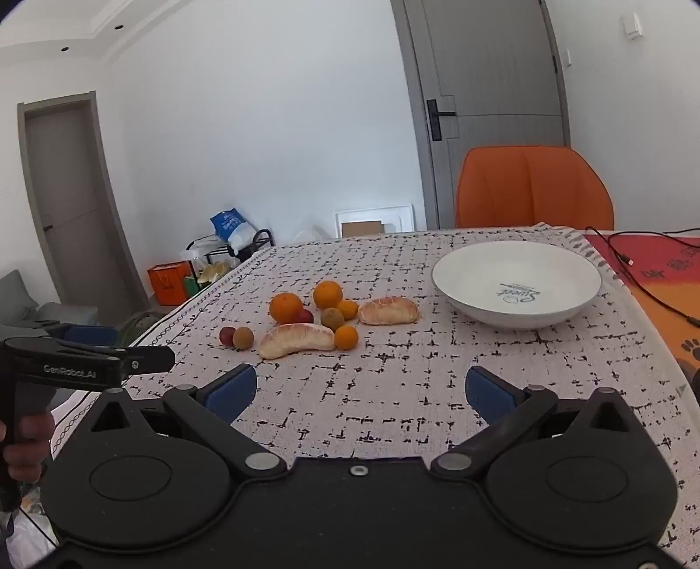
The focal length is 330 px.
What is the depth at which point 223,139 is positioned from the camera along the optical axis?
1891 mm

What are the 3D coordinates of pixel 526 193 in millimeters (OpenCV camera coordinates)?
(471, -268, 809)

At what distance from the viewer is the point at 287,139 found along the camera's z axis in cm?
181.4

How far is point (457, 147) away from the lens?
63.20 inches

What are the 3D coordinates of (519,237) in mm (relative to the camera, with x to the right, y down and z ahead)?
(290, -93, 538)

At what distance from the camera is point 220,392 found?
0.098 m

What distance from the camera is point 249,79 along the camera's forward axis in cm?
167.2

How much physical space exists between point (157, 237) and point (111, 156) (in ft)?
2.969

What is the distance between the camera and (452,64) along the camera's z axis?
1401 millimetres

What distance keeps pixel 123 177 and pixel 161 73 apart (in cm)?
95.7

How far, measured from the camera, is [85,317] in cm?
114.2

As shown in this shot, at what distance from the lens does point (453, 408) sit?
0.235 metres

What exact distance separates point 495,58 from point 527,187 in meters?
1.106

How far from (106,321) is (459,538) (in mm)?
2975

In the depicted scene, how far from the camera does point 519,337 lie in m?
0.298

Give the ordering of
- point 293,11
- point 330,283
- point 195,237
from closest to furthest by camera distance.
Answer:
1. point 330,283
2. point 293,11
3. point 195,237

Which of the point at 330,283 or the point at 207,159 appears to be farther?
the point at 207,159

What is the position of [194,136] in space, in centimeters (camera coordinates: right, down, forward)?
(-116.1, -106.7, 191.1)

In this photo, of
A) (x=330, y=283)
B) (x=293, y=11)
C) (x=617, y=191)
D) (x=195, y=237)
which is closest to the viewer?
(x=330, y=283)

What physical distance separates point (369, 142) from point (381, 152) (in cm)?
8.8

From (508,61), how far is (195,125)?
202.9 centimetres

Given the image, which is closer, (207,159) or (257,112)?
(257,112)
